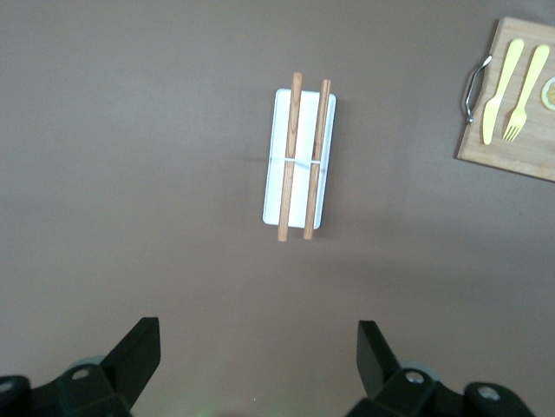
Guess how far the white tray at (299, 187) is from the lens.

55.3 cm

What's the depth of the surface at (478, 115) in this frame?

57.9 cm

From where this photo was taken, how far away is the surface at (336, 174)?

61.5 cm

